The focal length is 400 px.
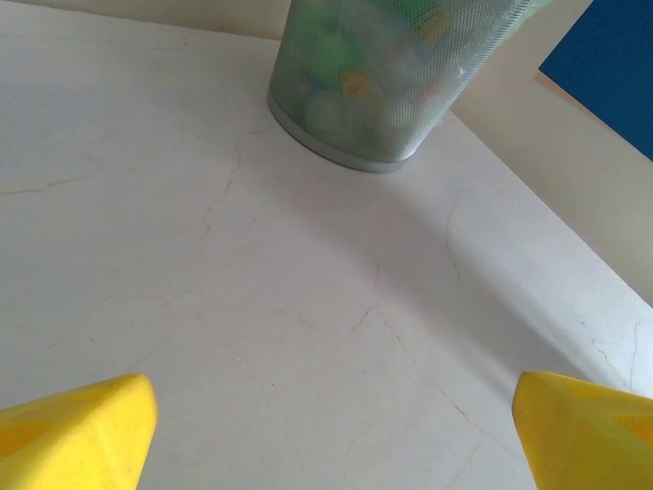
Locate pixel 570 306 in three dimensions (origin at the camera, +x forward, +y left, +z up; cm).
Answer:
(48.2, -29.5, -7.5)

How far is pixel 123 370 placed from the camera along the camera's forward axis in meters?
0.242

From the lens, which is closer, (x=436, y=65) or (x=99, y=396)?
(x=99, y=396)

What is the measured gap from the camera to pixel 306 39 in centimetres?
41.5

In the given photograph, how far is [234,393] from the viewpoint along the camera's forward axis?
10.24 inches

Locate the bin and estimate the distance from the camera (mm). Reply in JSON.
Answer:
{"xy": [356, 103], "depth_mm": 422}

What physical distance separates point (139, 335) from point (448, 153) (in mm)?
518

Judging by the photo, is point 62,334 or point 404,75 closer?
point 62,334

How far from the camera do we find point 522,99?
2.357 feet

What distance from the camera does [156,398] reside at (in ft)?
0.787

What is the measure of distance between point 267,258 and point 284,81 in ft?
0.780

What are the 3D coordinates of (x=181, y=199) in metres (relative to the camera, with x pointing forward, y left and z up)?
(0.348, 0.127, 0.039)

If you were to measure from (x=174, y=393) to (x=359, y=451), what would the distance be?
0.127 metres

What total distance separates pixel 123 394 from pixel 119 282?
22.0 cm

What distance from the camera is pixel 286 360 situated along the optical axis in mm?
289

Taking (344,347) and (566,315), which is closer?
(344,347)

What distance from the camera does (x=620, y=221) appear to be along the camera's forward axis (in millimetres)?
632

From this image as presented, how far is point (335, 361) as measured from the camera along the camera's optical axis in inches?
11.99
